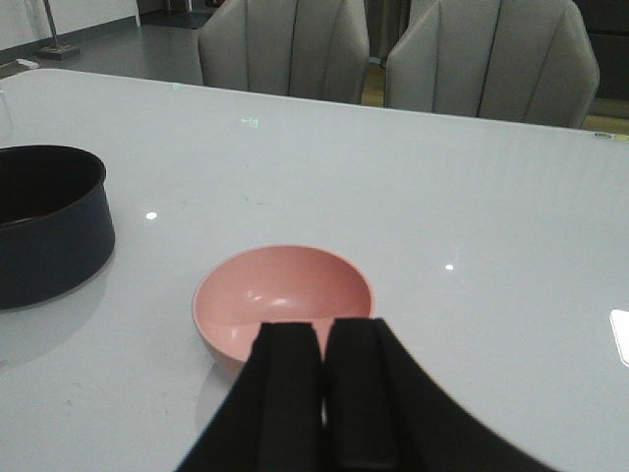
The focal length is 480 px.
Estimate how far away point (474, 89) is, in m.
1.22
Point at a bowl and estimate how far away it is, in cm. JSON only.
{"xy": [282, 282], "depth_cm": 41.1}
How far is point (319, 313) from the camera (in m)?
0.40
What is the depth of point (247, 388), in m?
0.09
